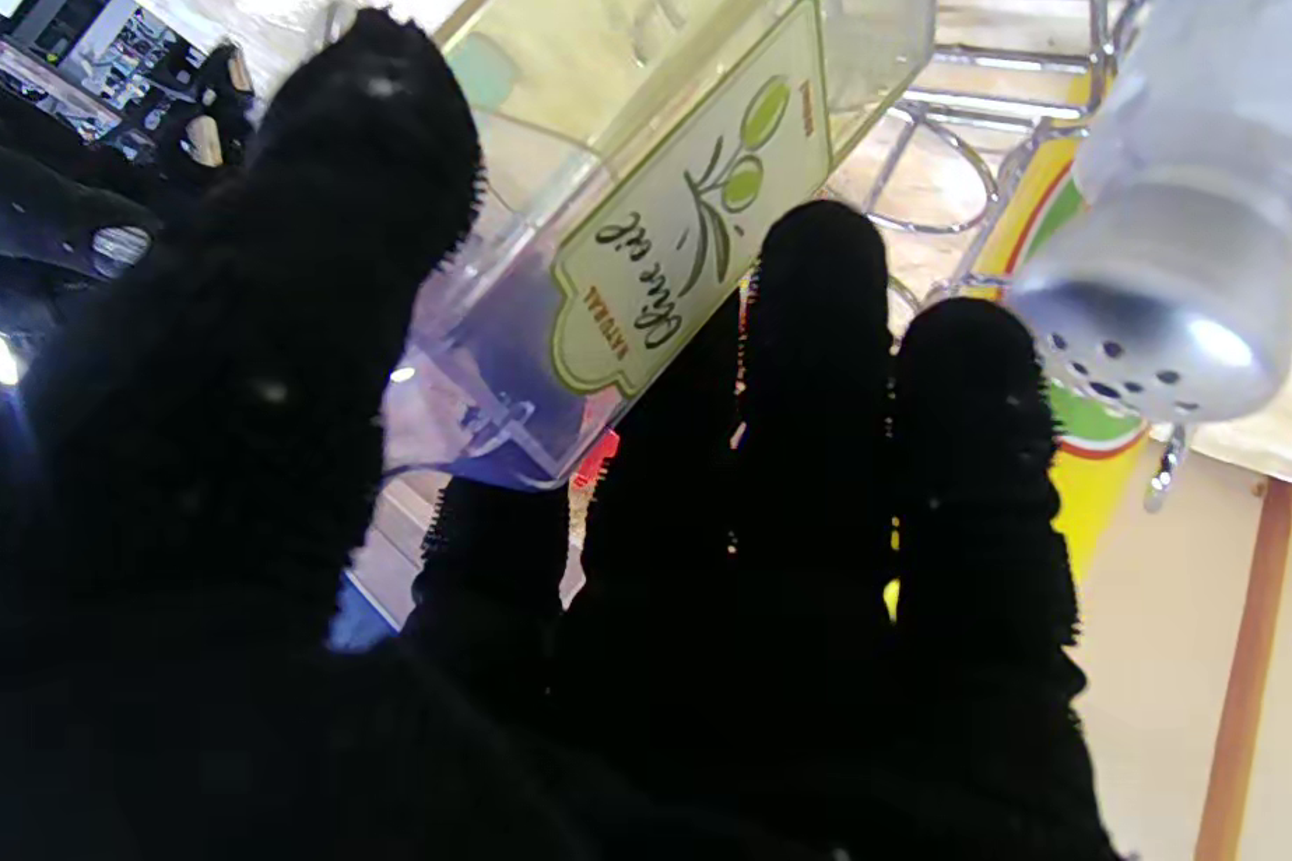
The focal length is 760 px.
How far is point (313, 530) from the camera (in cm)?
6.5
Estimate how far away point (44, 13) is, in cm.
248.6
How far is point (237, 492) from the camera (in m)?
0.062
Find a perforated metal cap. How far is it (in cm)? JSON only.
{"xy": [1154, 292], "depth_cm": 10.1}
